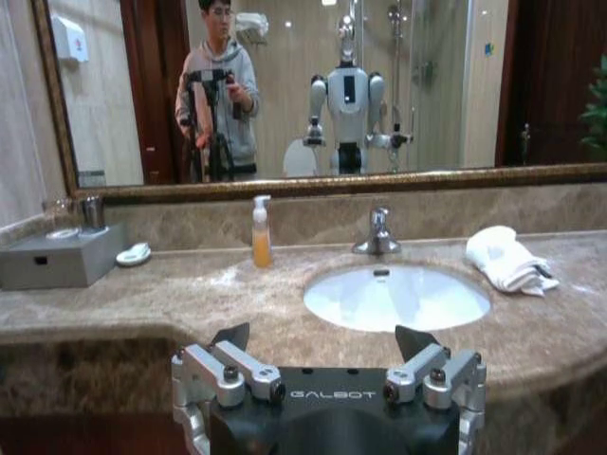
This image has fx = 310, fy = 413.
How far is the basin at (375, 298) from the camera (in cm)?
61.0
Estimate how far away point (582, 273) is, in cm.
63.7
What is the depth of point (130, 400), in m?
0.656
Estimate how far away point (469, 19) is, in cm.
186.0
